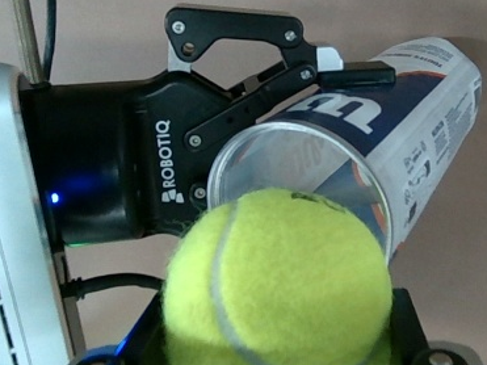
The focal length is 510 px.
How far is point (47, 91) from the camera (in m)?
0.212
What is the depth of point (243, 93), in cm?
22.3
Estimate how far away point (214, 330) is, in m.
0.119
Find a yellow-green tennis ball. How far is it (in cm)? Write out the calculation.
Location: (278, 286)
Edge pixels: (164, 313), (389, 313)
Size in the image = 389 - 164 = 225 px
True size ≈ 5.6 cm
Distance from the camera = focal length * true size / size in the image = 510 * 5.6 / 225 = 12.7 cm
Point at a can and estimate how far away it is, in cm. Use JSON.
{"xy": [372, 149], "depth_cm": 16.9}
